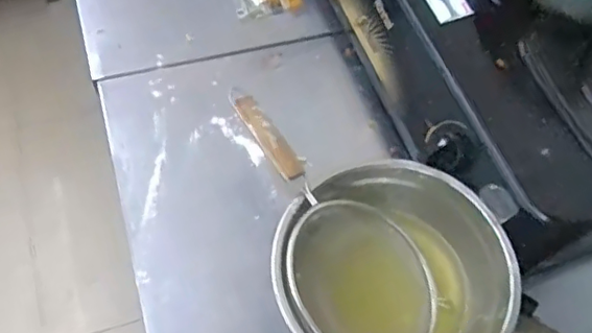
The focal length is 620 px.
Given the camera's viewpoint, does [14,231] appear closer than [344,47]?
No

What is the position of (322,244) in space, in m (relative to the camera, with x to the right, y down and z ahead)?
(0.027, 0.082, 0.654)

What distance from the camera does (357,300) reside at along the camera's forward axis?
2.184ft

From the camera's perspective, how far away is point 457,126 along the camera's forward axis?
633 mm

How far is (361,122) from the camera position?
30.36 inches

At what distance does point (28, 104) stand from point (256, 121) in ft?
4.85

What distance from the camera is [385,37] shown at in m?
0.71

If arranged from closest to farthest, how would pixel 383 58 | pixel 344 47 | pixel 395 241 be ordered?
pixel 395 241 → pixel 383 58 → pixel 344 47

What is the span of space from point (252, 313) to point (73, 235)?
1.28 meters

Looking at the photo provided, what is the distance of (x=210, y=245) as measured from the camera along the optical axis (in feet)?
2.15

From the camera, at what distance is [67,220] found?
5.819 ft

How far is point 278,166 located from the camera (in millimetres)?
597

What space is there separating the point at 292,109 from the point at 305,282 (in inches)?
8.70

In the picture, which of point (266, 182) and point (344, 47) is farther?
point (344, 47)

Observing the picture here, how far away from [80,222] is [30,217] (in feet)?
0.48

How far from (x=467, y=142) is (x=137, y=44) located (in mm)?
465

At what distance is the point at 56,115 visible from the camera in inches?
74.23

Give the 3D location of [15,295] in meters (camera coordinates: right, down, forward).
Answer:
(-0.784, 0.361, 1.700)

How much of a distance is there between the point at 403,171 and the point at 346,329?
0.19 metres

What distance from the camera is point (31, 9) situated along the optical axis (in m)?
1.89

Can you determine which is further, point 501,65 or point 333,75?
point 333,75

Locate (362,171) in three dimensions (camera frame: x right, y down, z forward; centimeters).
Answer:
(6.6, 0.5, 61.6)

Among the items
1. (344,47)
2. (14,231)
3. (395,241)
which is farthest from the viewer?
(14,231)
